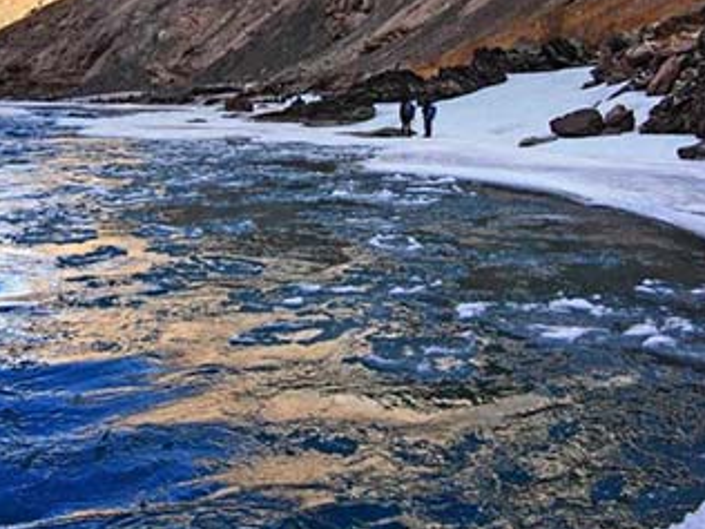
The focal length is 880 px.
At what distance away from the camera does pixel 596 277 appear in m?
6.86

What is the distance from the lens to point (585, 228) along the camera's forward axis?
356 inches

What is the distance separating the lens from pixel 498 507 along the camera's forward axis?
3.19 meters

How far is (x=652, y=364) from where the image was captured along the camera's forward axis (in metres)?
4.73

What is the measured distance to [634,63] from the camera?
21.1m

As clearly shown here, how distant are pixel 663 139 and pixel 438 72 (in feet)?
50.0

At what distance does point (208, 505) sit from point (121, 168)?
1400 cm

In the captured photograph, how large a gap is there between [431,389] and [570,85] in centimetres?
2025

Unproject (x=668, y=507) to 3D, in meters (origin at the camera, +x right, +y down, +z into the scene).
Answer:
(1.10, 0.83, 3.14)

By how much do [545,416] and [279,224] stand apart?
609 centimetres

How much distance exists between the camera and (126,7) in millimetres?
69516

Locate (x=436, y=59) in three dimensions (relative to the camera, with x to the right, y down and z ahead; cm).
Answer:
(361, -888, 3710)

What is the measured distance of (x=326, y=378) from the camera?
4.64 meters

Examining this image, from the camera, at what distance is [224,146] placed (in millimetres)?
21010

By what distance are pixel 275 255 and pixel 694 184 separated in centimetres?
634

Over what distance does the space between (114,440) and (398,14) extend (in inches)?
1799

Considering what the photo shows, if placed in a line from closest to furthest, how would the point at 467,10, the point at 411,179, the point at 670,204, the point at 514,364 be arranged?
the point at 514,364 → the point at 670,204 → the point at 411,179 → the point at 467,10

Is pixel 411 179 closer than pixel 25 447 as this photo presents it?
No

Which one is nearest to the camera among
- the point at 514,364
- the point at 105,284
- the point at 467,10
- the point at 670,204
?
the point at 514,364

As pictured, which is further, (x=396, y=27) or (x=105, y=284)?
(x=396, y=27)

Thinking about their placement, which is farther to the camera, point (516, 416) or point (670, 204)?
point (670, 204)

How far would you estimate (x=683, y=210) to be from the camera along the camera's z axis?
956 cm

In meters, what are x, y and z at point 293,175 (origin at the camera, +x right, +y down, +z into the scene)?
(-0.99, -1.53, 14.71)
